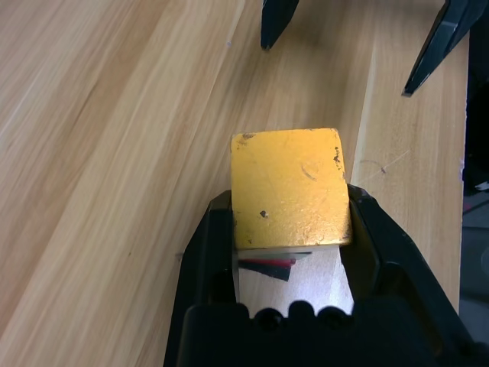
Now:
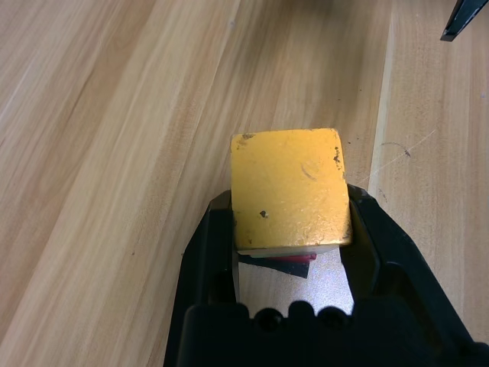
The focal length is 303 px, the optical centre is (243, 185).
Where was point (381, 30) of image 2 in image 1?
[364, 57]
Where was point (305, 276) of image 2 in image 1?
[286, 279]
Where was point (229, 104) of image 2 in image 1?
[223, 119]
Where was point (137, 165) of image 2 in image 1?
[136, 172]
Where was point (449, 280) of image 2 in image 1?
hidden
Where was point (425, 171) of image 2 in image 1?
[398, 187]
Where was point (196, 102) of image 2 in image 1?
[193, 115]
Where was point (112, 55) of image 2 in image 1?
[117, 68]
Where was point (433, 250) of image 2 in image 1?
hidden
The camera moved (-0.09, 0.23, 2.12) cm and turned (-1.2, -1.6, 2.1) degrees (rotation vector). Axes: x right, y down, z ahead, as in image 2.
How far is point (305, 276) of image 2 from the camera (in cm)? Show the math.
Match in image 1: (286, 279)
Lens distortion: small
Corrected for the turn = (286, 279) rotated by (1.2, 1.6, -2.1) degrees = (298, 271)
Shift in x = 298 - 305 = -7 px, too small to triangulate
Depth ≈ 20.5 cm
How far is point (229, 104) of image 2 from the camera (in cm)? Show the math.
Match in image 1: (223, 119)
Lens distortion: small
Corrected for the turn = (223, 119) rotated by (1.2, 1.6, -2.1) degrees = (229, 113)
Shift in y = 113 - 104 = 9 px, too small to triangulate
Depth ≈ 24.8 cm
